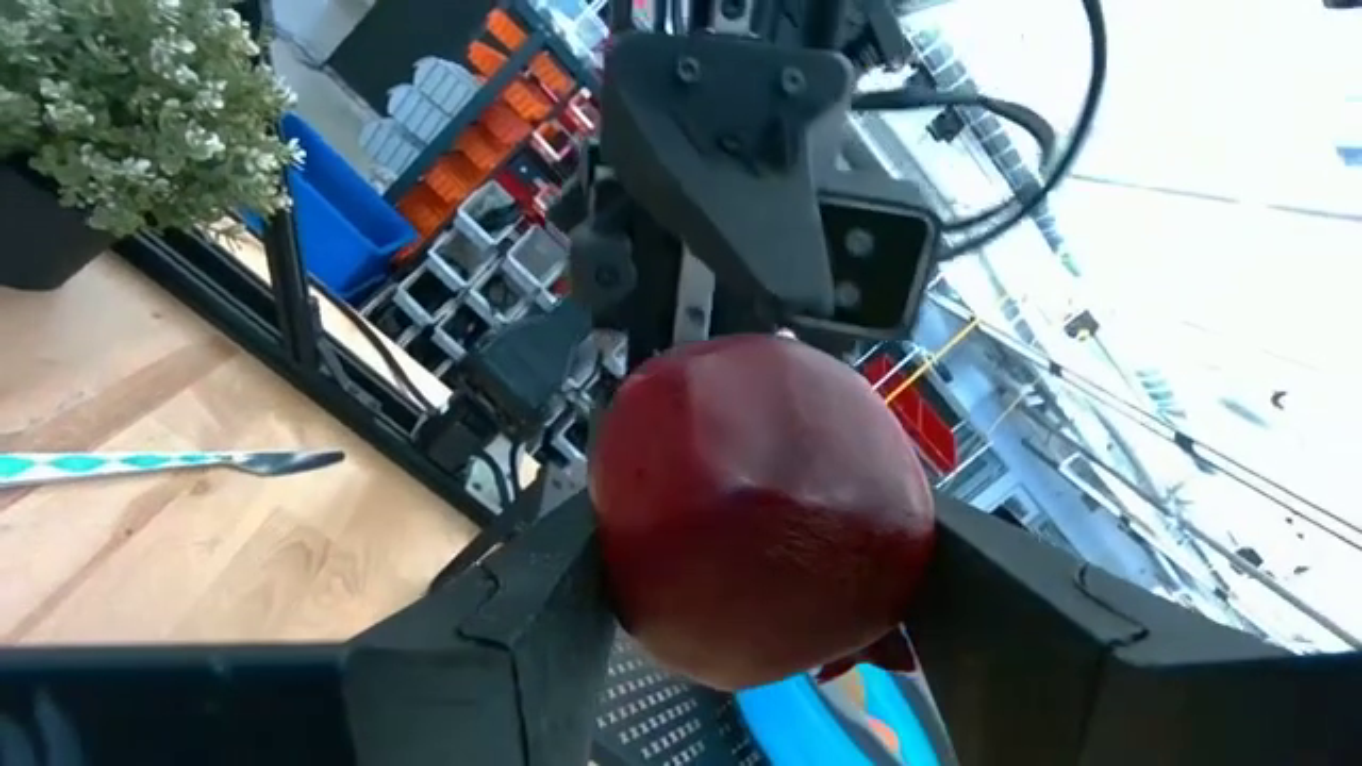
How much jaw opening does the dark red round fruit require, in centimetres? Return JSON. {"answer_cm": 4.1}
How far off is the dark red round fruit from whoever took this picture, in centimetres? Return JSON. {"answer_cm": 7.6}
